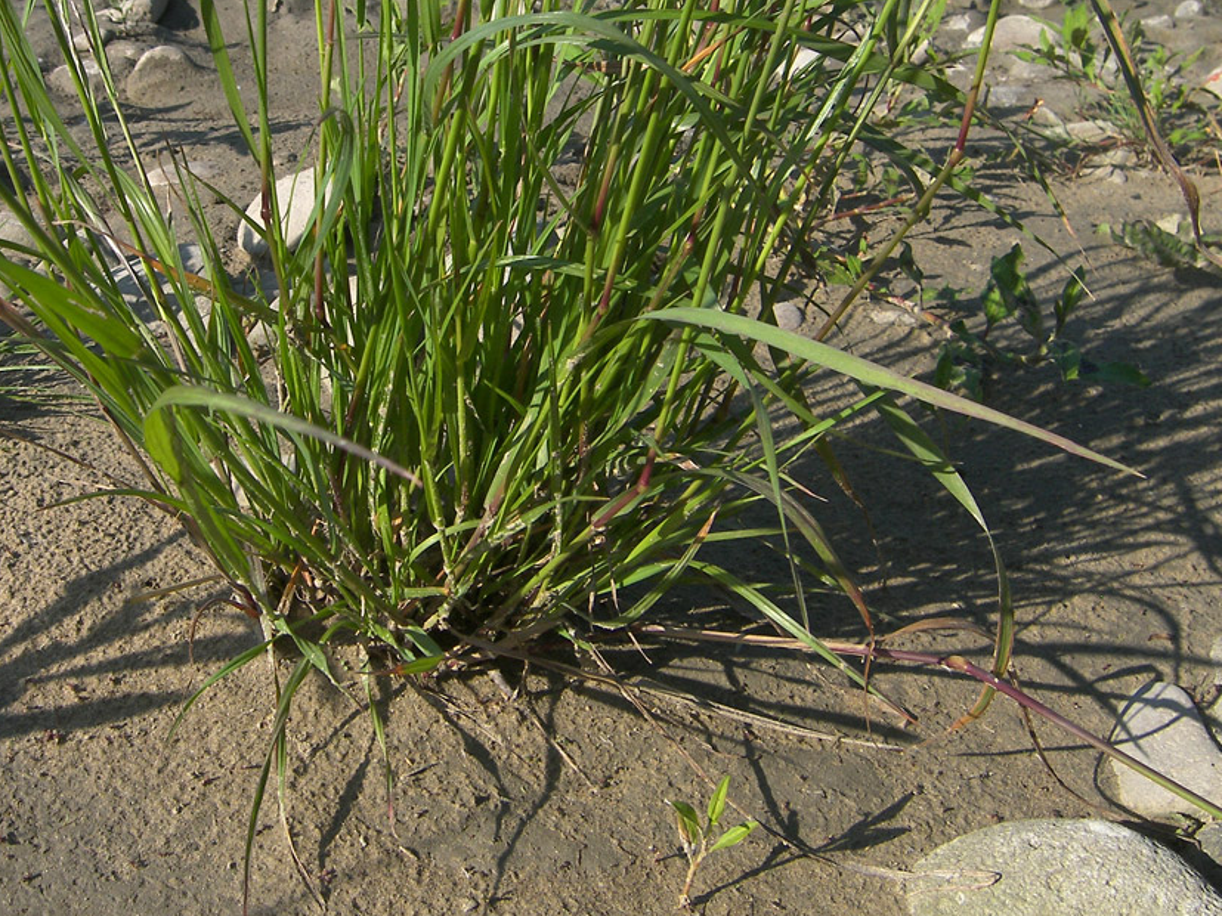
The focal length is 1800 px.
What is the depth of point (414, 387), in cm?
82.1
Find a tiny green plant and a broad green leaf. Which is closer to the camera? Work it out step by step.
Tiny green plant: at (1035, 328), depth ≈ 110.0 cm
Broad green leaf: at (872, 374), depth ≈ 70.6 cm
Compare the depths: 70.6 < 110.0
Closer to the camera: broad green leaf
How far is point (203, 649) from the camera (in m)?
0.921
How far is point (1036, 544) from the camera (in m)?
1.017
